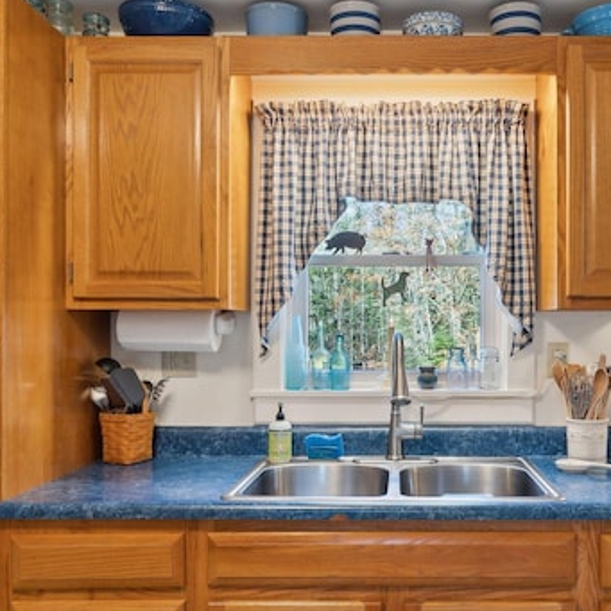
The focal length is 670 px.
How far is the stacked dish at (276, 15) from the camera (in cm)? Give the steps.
Endpoints: (244, 17), (307, 17)
Physical size: about 19.0 cm
Apparent size = 307 - 244 = 63 px
Depth = focal length * physical size / apparent size = 670 * 19.0 / 63 = 202.1 cm
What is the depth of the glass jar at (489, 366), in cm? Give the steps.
Endpoints: (490, 346), (489, 390)
Physical size: about 15.4 cm
Apparent size = sqrt((490 - 489)^2 + (390 - 346)^2) = 44 px
Depth = focal length * physical size / apparent size = 670 * 15.4 / 44 = 234.5 cm
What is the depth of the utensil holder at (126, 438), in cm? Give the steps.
Endpoints: (100, 438), (154, 438)
Physical size: about 17.1 cm
Apparent size = 154 - 100 = 54 px
Depth = focal length * physical size / apparent size = 670 * 17.1 / 54 = 212.2 cm
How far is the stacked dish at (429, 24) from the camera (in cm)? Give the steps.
Endpoints: (403, 23), (463, 23)
Physical size: about 18.1 cm
Apparent size = 463 - 403 = 60 px
Depth = focal length * physical size / apparent size = 670 * 18.1 / 60 = 202.1 cm
